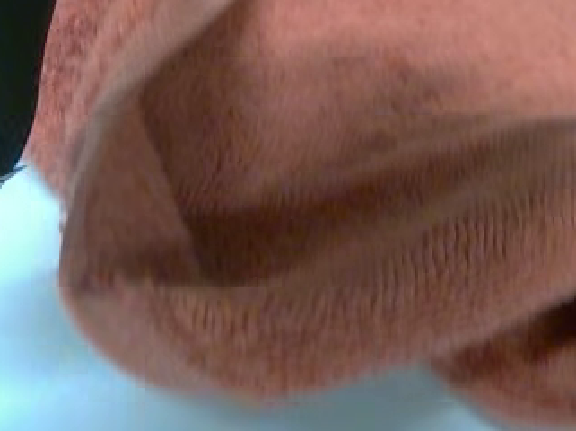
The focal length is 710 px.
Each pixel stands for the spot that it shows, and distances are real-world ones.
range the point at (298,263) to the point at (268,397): 0.039 m
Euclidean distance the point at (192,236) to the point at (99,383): 0.044 m
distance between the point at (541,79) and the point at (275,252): 0.138 m
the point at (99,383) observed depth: 0.157 m
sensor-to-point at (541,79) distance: 0.260 m
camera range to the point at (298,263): 0.184 m
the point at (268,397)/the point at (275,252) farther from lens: the point at (275,252)
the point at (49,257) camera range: 0.170 m
